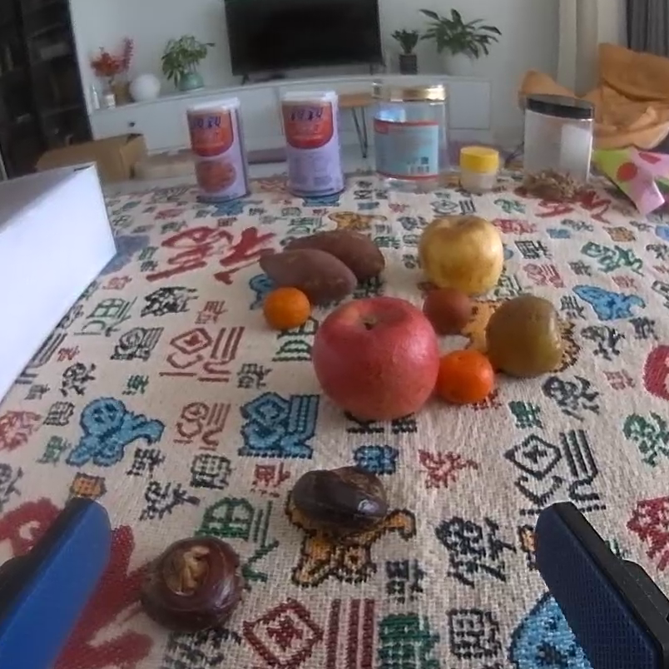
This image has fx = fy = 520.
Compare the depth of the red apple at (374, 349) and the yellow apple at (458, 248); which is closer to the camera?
The red apple.
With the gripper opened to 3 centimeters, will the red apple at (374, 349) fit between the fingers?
No.
